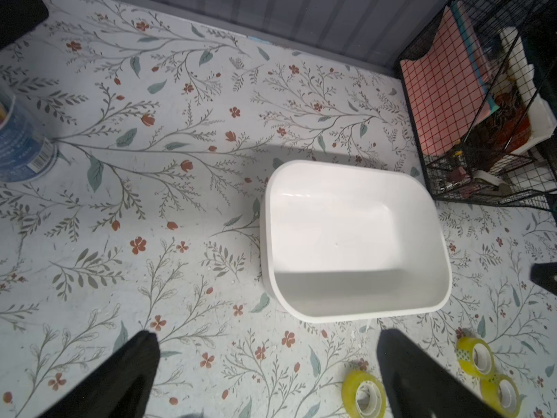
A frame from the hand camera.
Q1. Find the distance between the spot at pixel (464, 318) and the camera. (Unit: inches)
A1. 15.1 inches

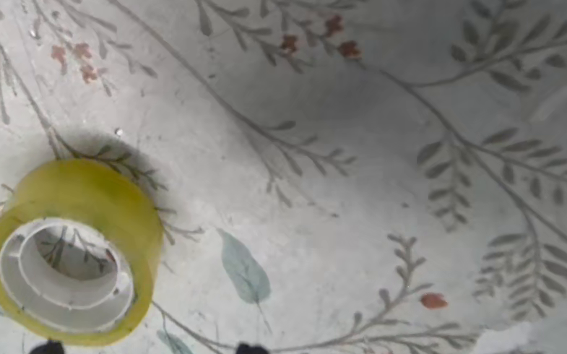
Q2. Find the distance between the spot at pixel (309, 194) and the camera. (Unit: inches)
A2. 5.3 inches

